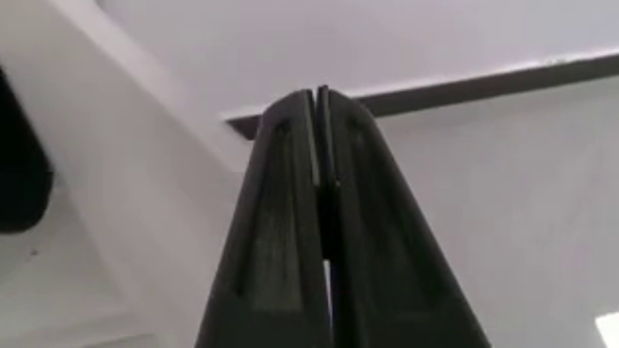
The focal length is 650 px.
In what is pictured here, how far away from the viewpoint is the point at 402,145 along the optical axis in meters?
1.172

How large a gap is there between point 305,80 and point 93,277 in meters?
0.402

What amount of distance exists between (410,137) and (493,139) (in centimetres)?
15.3

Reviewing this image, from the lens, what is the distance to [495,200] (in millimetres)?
1148

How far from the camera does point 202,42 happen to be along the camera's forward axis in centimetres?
76.2

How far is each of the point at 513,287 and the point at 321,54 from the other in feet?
1.704

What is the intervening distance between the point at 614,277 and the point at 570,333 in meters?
0.129

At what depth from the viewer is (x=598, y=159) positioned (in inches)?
47.21

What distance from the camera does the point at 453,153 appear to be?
118.3 cm

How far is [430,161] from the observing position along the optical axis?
1.171m

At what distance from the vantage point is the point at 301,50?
32.61 inches

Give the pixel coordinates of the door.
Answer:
(95,89)

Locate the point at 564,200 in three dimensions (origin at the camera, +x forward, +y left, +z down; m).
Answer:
(1.158, -0.444, 0.045)

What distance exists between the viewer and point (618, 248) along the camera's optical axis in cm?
112.5

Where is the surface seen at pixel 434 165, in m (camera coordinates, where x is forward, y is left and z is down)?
(1.168, -0.220, -0.018)
